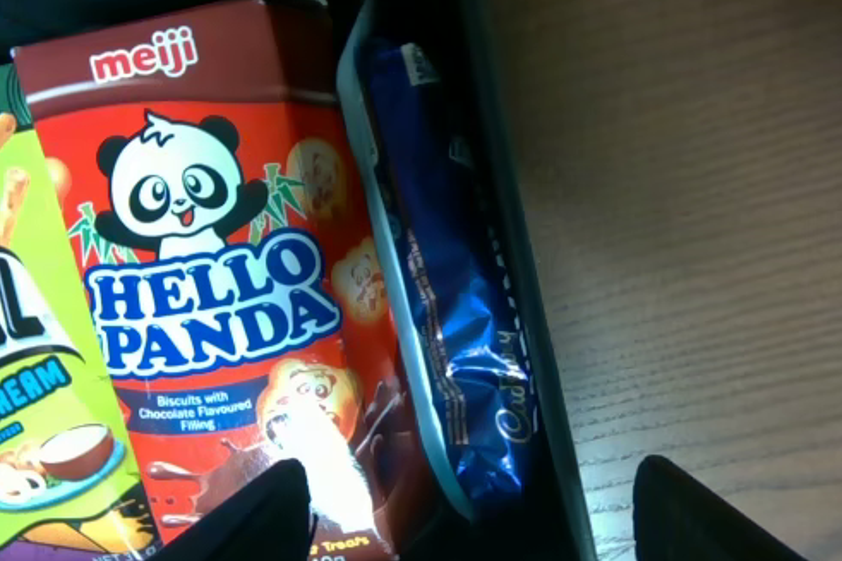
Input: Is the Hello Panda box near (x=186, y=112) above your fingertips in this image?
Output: yes
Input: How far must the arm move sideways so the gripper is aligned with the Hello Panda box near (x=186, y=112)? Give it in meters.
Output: left 0.063m
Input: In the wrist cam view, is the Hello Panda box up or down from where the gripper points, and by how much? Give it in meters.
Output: up 0.057m
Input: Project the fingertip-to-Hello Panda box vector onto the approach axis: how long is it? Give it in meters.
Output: roughly 0.057m
